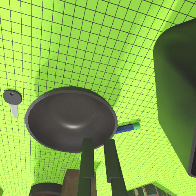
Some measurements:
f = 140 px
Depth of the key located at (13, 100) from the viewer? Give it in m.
0.155 m
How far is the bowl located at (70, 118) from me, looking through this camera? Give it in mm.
178 mm
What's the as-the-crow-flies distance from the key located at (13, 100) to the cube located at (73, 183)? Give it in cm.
18.5 cm
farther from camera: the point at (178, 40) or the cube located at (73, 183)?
the cube located at (73, 183)
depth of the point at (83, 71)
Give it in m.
0.142 m
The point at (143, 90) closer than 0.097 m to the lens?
no
